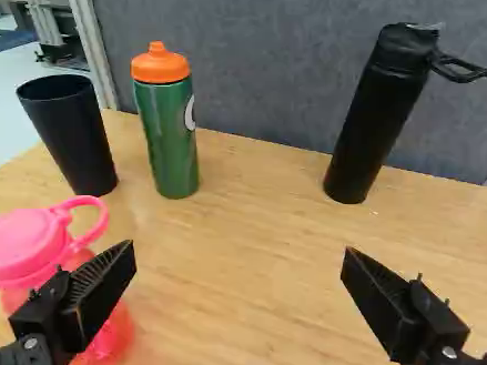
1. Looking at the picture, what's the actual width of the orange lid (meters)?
about 0.067 m
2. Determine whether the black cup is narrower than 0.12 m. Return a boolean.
true
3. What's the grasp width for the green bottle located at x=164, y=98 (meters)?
about 0.068 m
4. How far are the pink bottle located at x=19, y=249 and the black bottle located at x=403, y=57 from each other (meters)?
about 0.395 m
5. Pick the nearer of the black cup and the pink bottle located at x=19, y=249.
the pink bottle
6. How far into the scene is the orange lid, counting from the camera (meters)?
about 0.309 m
